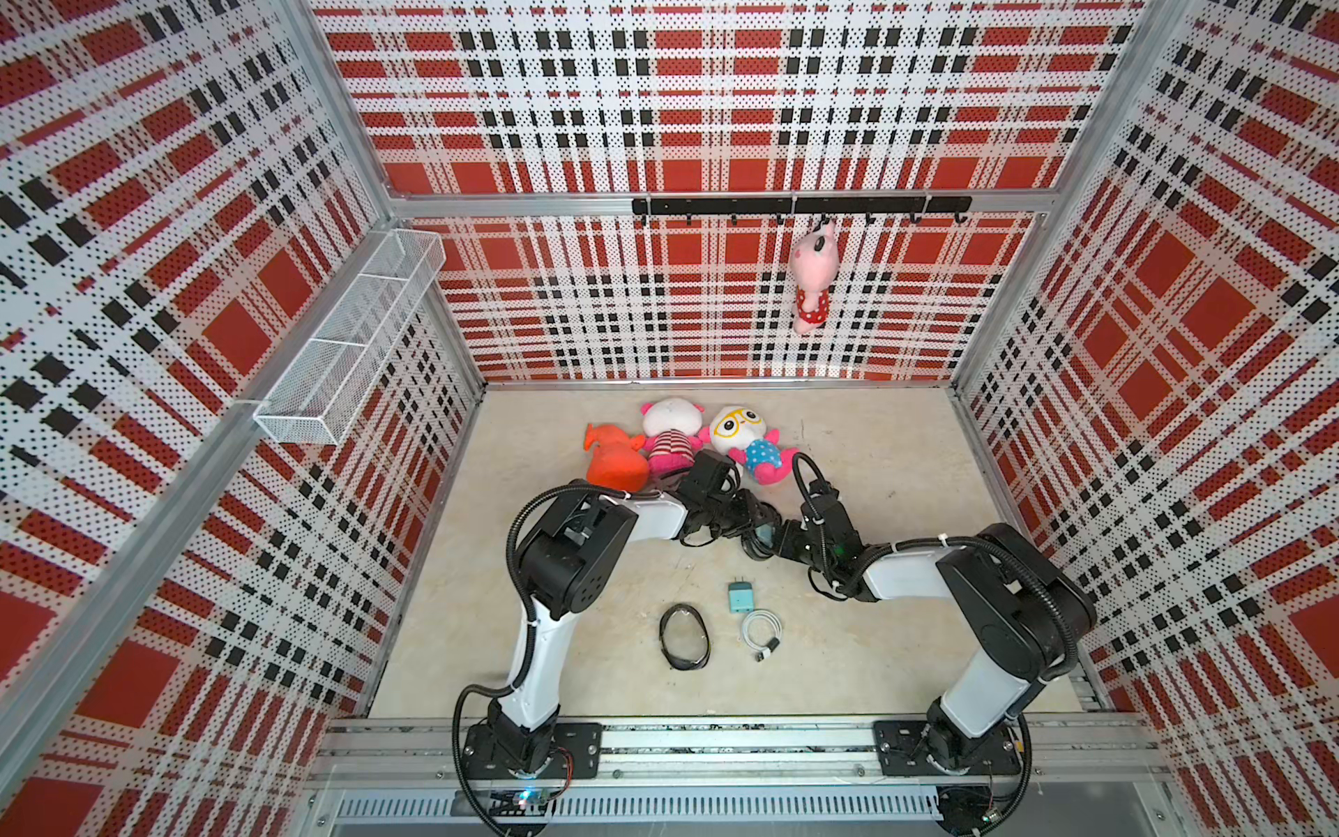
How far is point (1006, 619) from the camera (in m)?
0.47
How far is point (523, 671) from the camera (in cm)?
59.6
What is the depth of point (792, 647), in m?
0.85
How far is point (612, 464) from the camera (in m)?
0.98
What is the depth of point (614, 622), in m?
0.88
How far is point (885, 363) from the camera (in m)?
1.25
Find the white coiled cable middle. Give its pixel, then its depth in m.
(763, 652), 0.828 m
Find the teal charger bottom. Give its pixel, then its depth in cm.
(741, 596), 88.2 cm
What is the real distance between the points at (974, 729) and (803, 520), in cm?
32.8
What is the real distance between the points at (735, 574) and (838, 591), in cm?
23.7
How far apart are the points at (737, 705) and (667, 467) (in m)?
0.43
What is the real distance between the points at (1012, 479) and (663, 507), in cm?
81.6
